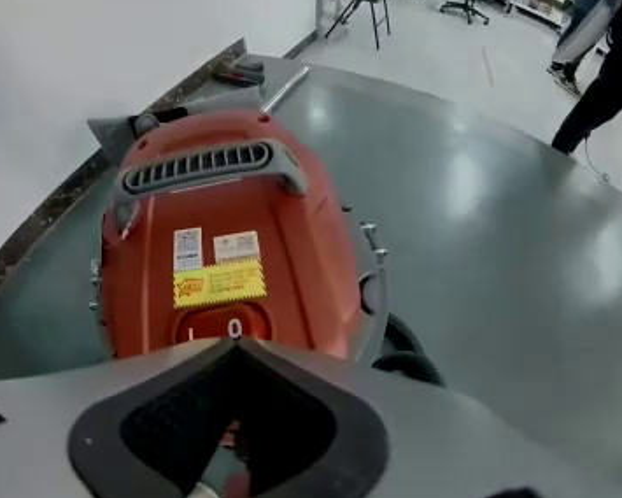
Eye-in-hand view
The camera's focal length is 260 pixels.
the depth at the vacuum cleaner seen at (228, 230)? In mm, please. Reply in plain English.
=> I'd say 175mm.
Depth to the point at (365, 7), please. In mm, please. Reply in plain English.
=> Roughly 2380mm.
Based on this photo, what's the distance between the vacuum cleaner seen at (228, 230) and the point at (346, 139)? In mm, please. Reply in plain English.
=> Just about 764mm.
The point at (225, 263) — depth? In mm, please. Reply in plain English.
=> Roughly 167mm from the viewpoint.
